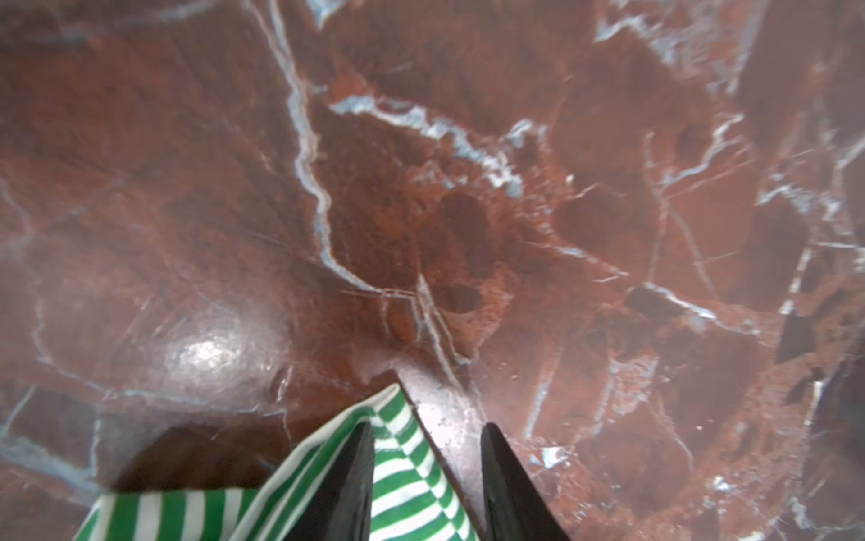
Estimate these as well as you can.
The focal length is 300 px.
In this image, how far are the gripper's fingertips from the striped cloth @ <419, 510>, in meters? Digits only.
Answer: 0.035
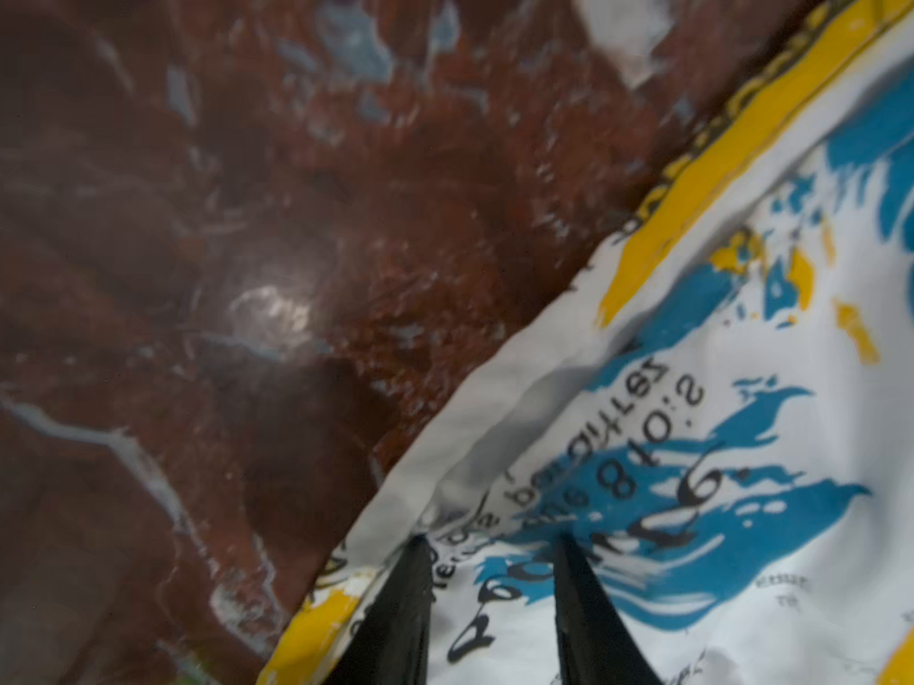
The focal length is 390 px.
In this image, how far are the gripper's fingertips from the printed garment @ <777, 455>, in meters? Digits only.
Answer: 0.069
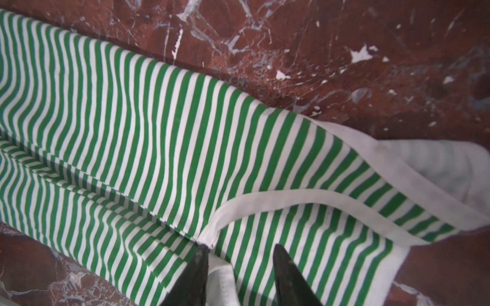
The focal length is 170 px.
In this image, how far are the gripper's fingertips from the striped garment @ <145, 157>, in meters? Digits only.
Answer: 0.102
